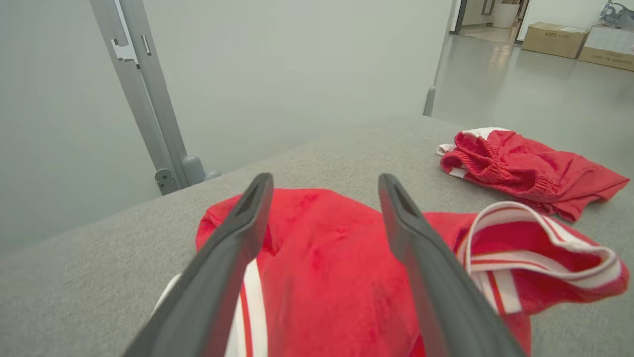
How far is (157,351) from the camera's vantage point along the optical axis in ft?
0.16

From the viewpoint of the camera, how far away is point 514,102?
166.0cm

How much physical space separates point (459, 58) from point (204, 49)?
9.571ft

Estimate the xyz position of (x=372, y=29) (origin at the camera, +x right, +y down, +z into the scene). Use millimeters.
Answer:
(163, -437, 751)

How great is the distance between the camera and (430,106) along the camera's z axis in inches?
42.91

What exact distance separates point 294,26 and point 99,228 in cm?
56.4

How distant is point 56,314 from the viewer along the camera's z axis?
18.4 cm

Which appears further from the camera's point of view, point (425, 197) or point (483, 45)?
point (483, 45)

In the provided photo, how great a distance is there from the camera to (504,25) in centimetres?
402.3

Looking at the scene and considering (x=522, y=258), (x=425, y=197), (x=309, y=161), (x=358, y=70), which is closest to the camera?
(x=522, y=258)

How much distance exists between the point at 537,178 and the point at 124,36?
62.8 centimetres

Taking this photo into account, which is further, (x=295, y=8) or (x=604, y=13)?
(x=604, y=13)

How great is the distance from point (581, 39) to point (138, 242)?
13.478ft

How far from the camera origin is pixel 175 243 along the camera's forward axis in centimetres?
23.8

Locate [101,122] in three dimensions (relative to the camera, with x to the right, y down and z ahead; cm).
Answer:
(-39.5, -10.3, 46.8)

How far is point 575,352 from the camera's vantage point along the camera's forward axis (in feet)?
0.56

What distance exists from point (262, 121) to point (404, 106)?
610mm

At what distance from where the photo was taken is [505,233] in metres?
0.14

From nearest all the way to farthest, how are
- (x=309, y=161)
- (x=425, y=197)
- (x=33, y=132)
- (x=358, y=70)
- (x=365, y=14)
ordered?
(x=425, y=197) < (x=309, y=161) < (x=33, y=132) < (x=365, y=14) < (x=358, y=70)

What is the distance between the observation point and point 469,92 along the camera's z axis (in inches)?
72.11

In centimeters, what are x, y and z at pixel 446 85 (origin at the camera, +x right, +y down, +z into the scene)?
(98.2, -71.0, 195.4)

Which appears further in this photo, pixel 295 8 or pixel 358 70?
pixel 358 70

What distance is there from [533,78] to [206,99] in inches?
104.68
